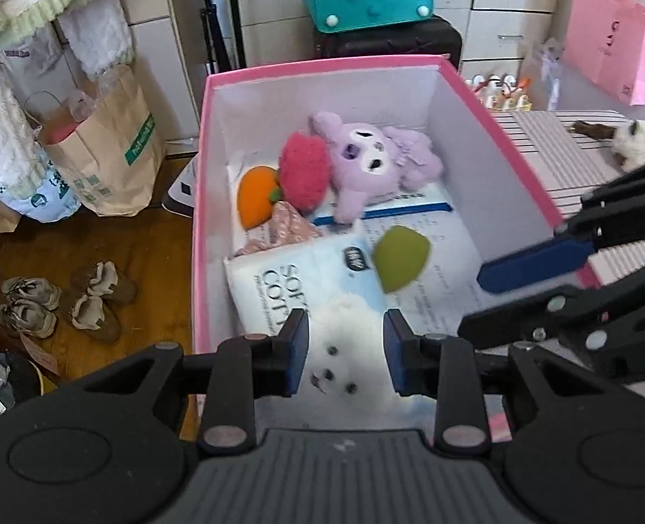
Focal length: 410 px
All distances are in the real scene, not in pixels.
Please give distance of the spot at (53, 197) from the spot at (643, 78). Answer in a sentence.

As the crow flies, the spot at (53, 197) to the spot at (643, 78) is 1.602m.

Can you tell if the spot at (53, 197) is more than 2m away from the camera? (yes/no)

No.

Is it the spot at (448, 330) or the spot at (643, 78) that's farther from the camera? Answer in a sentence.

Between the spot at (448, 330) and the spot at (643, 78), the greater distance from the camera belongs to the spot at (643, 78).

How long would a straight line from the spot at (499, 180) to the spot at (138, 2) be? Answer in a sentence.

The segment joining the spot at (499, 180) and the spot at (138, 2) has a length of 1.095m.

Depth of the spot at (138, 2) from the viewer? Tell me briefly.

The depth of the spot at (138, 2) is 0.871m.

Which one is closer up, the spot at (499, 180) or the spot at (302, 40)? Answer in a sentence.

Between the spot at (499, 180) and the spot at (302, 40), the one more in the foreground is the spot at (499, 180).

